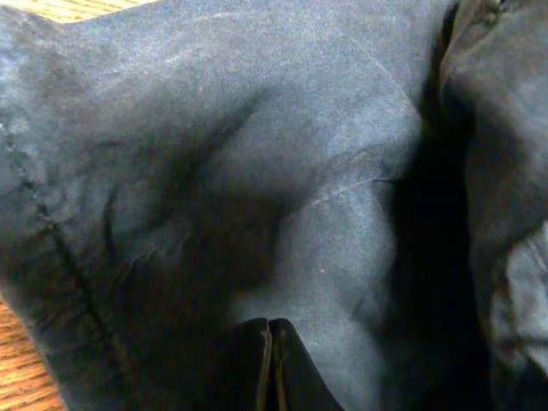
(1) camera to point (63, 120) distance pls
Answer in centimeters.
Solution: Estimated at 7.3 cm.
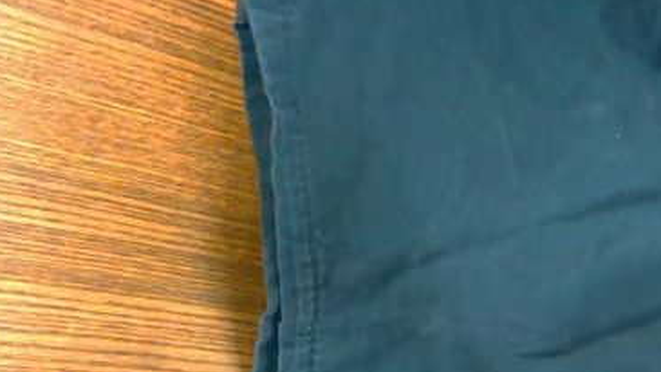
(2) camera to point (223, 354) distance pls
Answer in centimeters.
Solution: Estimated at 16.9 cm.
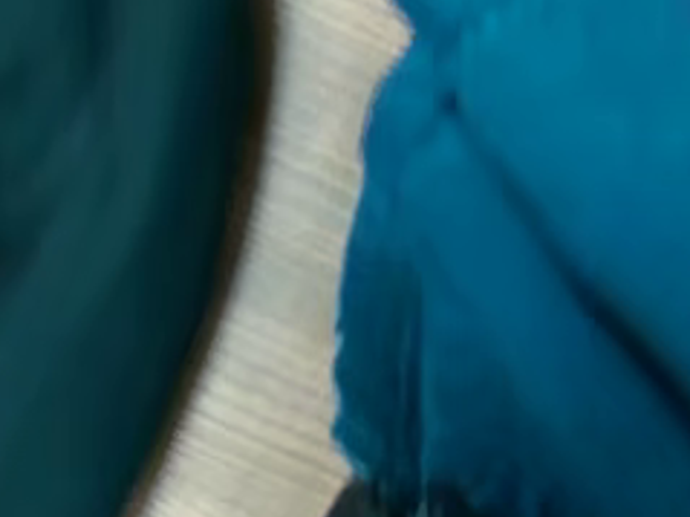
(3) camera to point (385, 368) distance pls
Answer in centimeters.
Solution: Estimated at 17.6 cm.
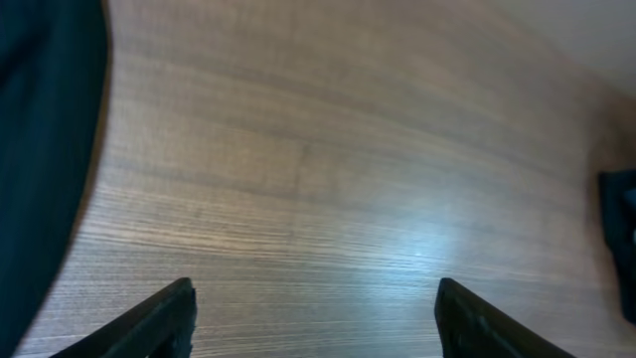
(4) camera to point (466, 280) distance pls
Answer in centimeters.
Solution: Estimated at 35.2 cm.
